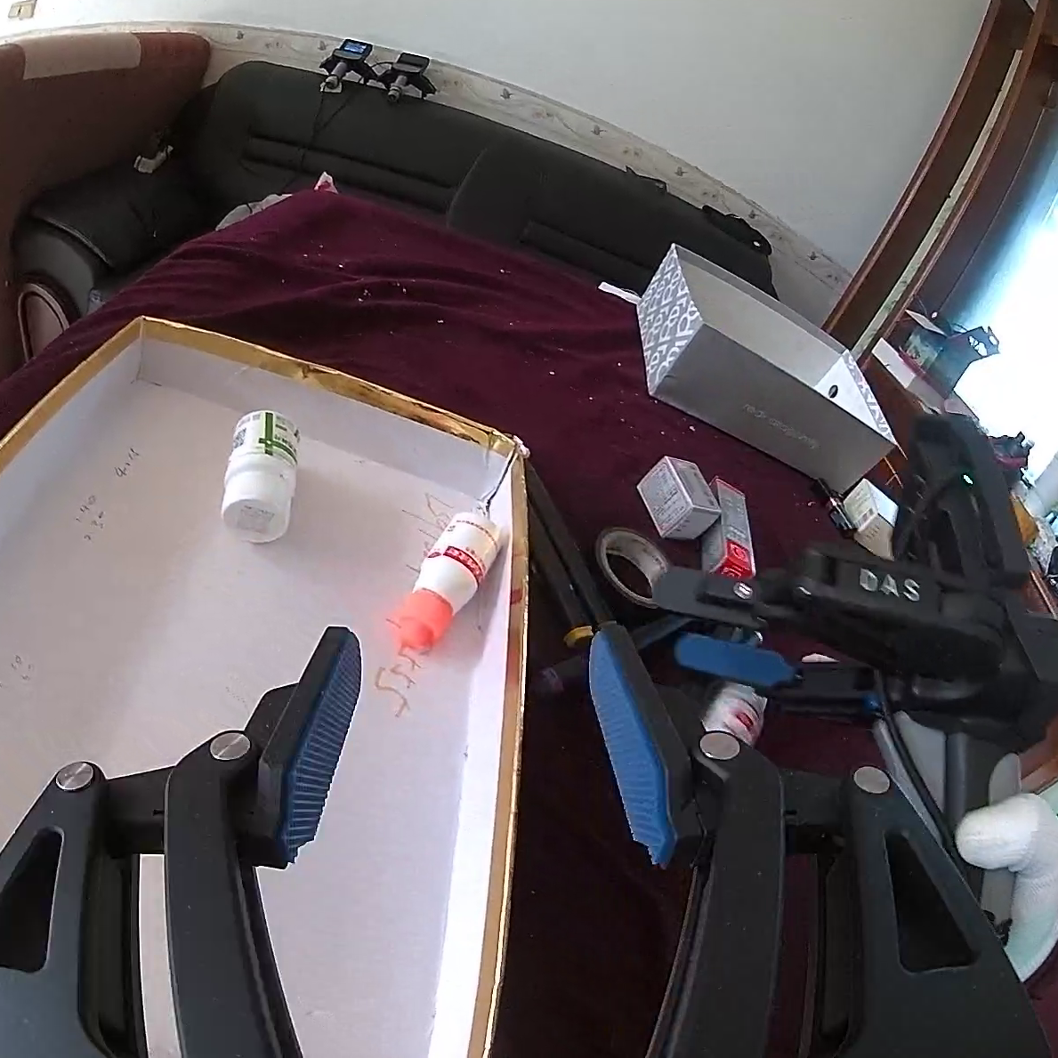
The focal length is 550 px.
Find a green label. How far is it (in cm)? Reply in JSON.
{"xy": [278, 435], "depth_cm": 24.2}
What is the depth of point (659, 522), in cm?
35.6
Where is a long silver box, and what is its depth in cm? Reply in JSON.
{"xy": [761, 372], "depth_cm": 44.7}
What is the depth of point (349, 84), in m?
1.16
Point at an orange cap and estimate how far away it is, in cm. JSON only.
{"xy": [423, 621], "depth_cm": 22.8}
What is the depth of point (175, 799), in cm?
6.2
